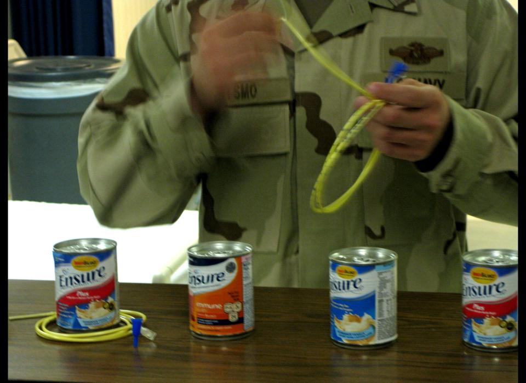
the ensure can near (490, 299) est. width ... 5.6 centimetres
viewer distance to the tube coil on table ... 117.6 centimetres
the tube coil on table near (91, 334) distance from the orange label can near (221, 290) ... 15.4 centimetres
